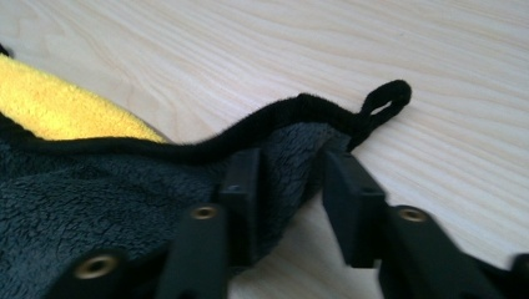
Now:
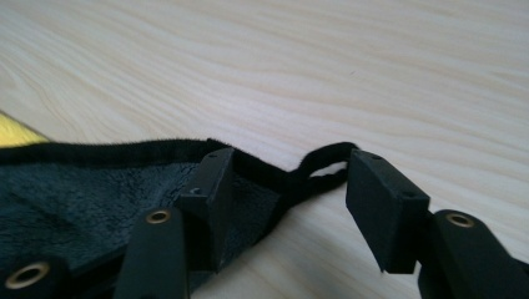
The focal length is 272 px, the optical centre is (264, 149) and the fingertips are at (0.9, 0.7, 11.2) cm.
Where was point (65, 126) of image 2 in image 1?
[117, 72]
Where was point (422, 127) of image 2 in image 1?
[471, 88]
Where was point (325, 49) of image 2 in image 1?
[374, 10]
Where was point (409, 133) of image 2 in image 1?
[459, 93]
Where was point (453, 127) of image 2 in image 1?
[502, 90]
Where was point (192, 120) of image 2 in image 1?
[244, 72]
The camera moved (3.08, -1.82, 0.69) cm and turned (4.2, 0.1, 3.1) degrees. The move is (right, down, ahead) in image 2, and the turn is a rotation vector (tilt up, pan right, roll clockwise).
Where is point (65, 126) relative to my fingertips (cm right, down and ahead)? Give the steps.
In image 1: (117, 72)
Lens distortion: small
Corrected for the turn = (117, 72) rotated by (-4.2, -0.1, -3.1) degrees = (115, 101)
Shift in x = 115 - 65 = 50 px
Pixels from centre = 115 - 264 = -149 px
Depth = (focal length · move right - pixels from centre · move ahead) / shift = (272 · 3.08 - (-149) · 0.69) / 50 = (837.76 - (-102.81)) / 50 = 940.57 / 50 = 18.8 cm
Right of the camera = (x - centre x) · depth / focal length = (65 - 264) · 18.8 / 272 = -13.8 cm
Down from the camera = (y - centre y) · depth / focal length = (126 - 149) · 18.8 / 272 = -1.6 cm
Offset = (right, down, depth) - fingertips = (-13.8, -1.6, 18.8) - (0.9, 0.7, 11.2) = (-14.7, -2.3, 7.6) cm
Between the fingers? no
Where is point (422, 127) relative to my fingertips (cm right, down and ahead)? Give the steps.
In image 1: (471, 88)
Lens distortion: small
Corrected for the turn = (471, 88) rotated by (-4.2, -0.1, -3.1) degrees = (464, 98)
Shift in x = 464 - 422 = 42 px
Pixels from centre = 464 - 264 = 200 px
Depth = (focal length · move right - pixels from centre · move ahead) / shift = (272 · 3.08 - 200 · 0.69) / 42 = (837.76 - 138) / 42 = 699.76 / 42 = 16.7 cm
Right of the camera = (x - centre x) · depth / focal length = (422 - 264) · 16.7 / 272 = 9.7 cm
Down from the camera = (y - centre y) · depth / focal length = (127 - 149) · 16.7 / 272 = -1.4 cm
Offset = (right, down, depth) - fingertips = (9.7, -1.4, 16.7) - (0.9, 0.7, 11.2) = (8.8, -2.1, 5.5) cm
Between the fingers? no
